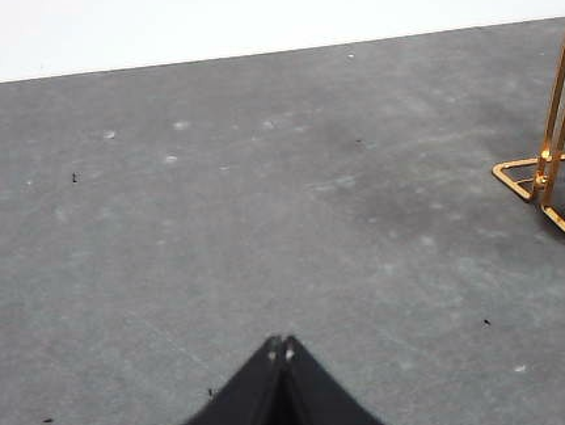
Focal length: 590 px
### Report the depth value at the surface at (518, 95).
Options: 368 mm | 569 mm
569 mm

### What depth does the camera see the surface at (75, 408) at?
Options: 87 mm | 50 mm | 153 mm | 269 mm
269 mm

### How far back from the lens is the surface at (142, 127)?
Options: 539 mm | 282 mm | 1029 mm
539 mm

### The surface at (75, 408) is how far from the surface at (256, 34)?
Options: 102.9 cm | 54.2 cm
54.2 cm

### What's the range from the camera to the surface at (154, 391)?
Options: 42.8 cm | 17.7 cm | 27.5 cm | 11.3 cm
27.5 cm

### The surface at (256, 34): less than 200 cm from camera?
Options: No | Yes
Yes

